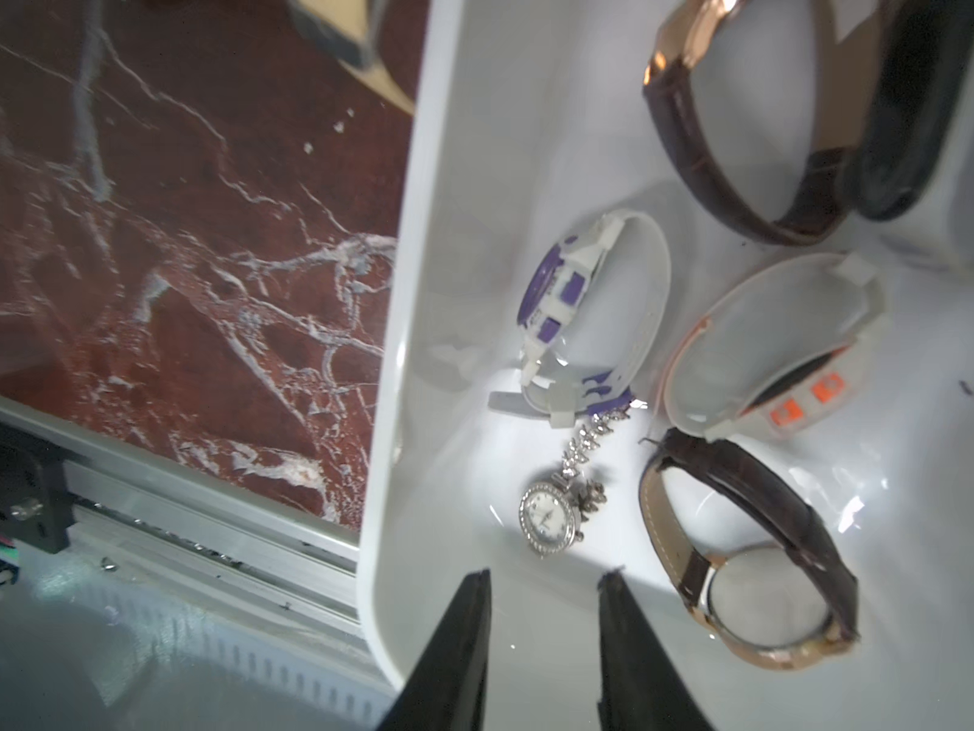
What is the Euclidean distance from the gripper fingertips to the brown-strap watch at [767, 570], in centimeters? 9.9
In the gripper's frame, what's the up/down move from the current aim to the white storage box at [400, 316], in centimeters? 5.6 up
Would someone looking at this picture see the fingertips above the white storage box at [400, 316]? No
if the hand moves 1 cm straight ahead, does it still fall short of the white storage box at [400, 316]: Yes
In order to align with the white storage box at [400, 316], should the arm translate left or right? left
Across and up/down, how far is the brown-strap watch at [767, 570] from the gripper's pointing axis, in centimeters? 8.1 right, 4.1 down
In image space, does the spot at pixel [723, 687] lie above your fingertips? No
